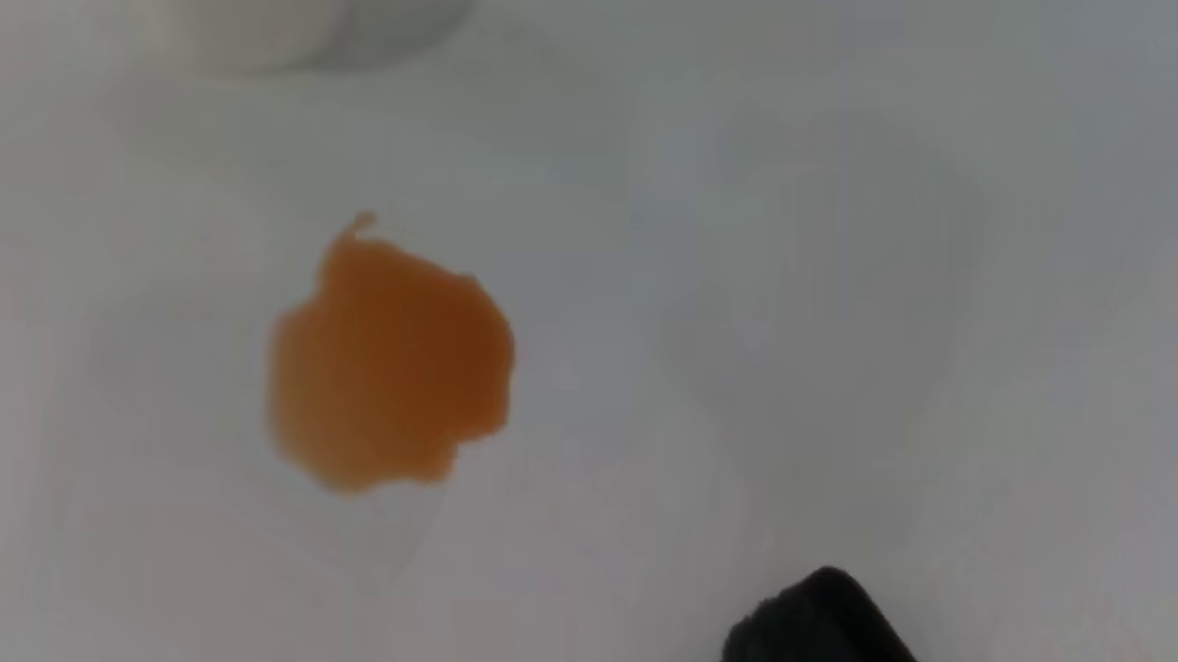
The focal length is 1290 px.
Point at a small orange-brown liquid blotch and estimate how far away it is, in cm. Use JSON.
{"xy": [388, 365], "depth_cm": 28.7}
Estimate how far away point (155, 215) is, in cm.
30.7
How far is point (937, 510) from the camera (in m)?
0.28
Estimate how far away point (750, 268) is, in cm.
31.2
